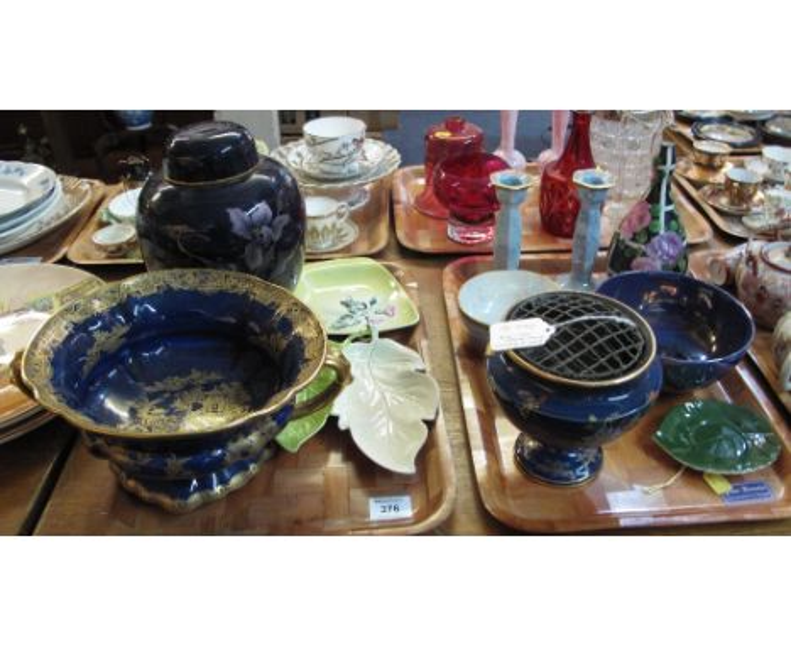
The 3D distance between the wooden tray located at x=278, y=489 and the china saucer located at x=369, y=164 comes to 19.5 inches.
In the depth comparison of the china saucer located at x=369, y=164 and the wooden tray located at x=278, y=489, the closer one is the wooden tray.
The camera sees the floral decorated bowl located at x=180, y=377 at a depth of 33.5 inches.
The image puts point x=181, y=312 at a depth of 33.6 inches.
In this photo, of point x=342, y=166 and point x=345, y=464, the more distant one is point x=342, y=166.
